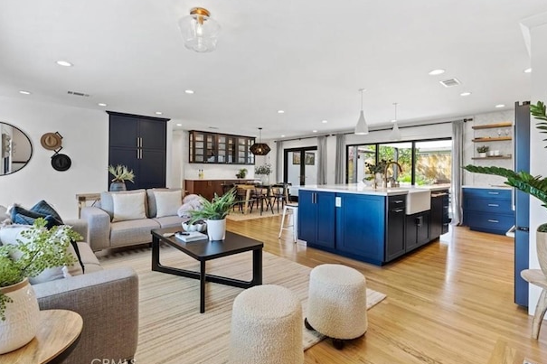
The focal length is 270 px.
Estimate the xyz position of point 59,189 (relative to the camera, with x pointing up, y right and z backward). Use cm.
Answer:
(-14, -423, -549)

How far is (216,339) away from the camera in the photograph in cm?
196

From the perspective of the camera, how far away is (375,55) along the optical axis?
9.54 feet

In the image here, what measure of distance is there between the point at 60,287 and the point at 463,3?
10.3ft

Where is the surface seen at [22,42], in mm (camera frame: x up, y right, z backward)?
(1384, -2478, -2726)

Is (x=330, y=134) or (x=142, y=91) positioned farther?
(x=330, y=134)

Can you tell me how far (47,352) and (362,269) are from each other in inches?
120

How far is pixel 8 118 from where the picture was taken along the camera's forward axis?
4963 millimetres

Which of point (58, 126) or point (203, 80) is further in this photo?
point (58, 126)

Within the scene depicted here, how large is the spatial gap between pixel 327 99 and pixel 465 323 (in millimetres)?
3736

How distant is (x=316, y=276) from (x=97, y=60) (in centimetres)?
333

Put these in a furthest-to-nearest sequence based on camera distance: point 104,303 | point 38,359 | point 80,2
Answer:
1. point 80,2
2. point 104,303
3. point 38,359

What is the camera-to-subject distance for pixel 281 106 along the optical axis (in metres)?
5.36

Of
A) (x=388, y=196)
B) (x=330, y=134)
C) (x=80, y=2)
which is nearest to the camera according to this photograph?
(x=80, y=2)

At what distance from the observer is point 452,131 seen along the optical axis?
6.28 metres

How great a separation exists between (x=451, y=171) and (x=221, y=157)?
6651mm

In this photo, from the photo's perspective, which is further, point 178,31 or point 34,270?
point 178,31

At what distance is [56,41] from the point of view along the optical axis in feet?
8.82

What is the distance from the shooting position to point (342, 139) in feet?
28.5

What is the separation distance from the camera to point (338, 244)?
3849 mm

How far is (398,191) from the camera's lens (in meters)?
3.55

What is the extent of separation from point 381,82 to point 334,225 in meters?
2.10

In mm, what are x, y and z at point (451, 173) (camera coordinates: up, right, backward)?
(192, 4162, -6349)
